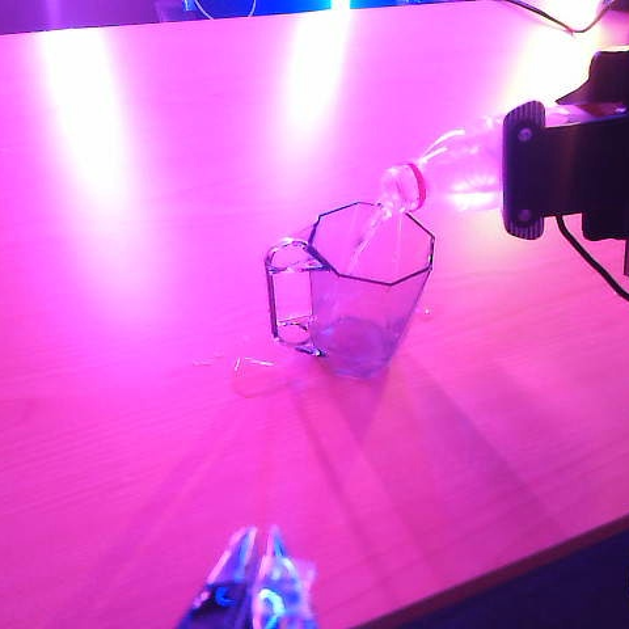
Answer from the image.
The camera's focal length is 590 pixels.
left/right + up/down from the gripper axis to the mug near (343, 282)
Right by 2.2 cm, then down by 7.5 cm.
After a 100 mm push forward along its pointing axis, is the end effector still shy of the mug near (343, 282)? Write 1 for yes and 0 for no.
1
